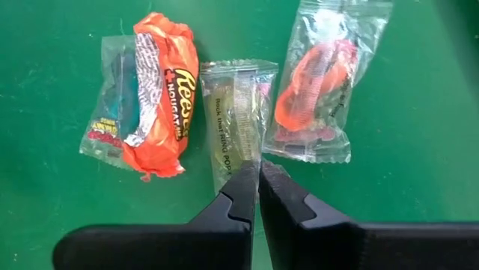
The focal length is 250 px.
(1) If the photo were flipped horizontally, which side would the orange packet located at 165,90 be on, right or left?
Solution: right
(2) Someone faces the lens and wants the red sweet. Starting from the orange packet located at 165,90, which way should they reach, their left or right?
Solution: left
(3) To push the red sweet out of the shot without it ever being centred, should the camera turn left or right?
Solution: left
